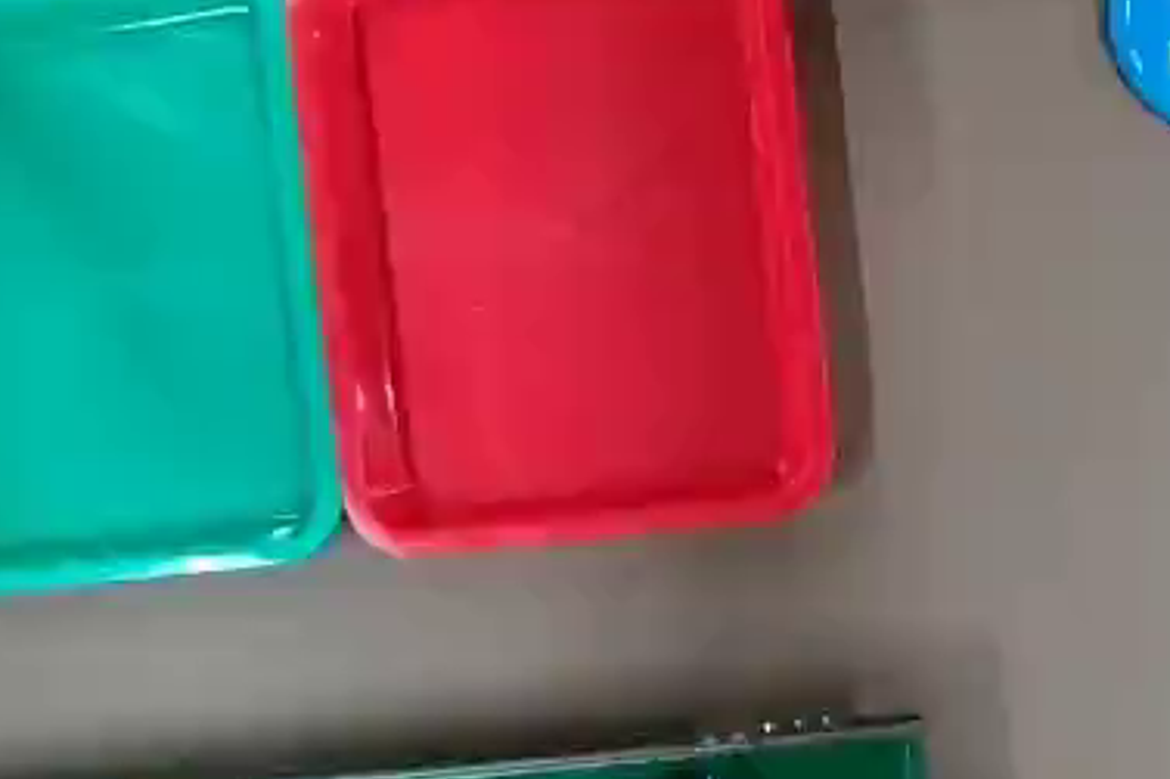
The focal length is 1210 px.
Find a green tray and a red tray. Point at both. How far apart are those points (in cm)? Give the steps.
Green tray: at (72, 178), depth ≈ 67.7 cm
Red tray: at (547, 100), depth ≈ 65.1 cm
Gap in the image plane ≈ 27.7 cm
Depth gap = 67.7 - 65.1 = 2.6 cm
Straight-line distance = √(gap in the image plane² + depth gap²) = √(27.7² + 2.6²) = 27.8 cm
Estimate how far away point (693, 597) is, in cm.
66.0
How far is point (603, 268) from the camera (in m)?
0.653
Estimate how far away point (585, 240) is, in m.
0.653
